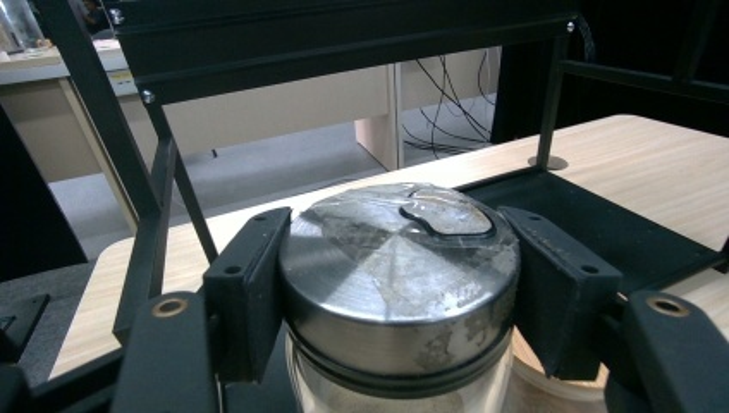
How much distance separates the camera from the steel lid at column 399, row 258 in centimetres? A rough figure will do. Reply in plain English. The distance from the camera to the steel lid at column 399, row 258 is 7 cm.
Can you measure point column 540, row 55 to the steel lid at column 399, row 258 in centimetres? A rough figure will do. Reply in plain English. The straight-line distance between point column 540, row 55 and the steel lid at column 399, row 258 is 152 cm.
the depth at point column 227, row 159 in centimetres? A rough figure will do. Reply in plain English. Measured from the camera, point column 227, row 159 is 234 cm away.
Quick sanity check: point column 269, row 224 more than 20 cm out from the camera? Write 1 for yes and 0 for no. 0
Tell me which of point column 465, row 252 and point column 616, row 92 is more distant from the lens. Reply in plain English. Of the two, point column 465, row 252 and point column 616, row 92, the farther is point column 616, row 92.
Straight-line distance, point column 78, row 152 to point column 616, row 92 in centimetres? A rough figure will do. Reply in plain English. Point column 78, row 152 and point column 616, row 92 sit about 191 cm from each other.
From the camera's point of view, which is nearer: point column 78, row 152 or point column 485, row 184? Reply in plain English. Of point column 78, row 152 and point column 485, row 184, nearest the camera position is point column 485, row 184.
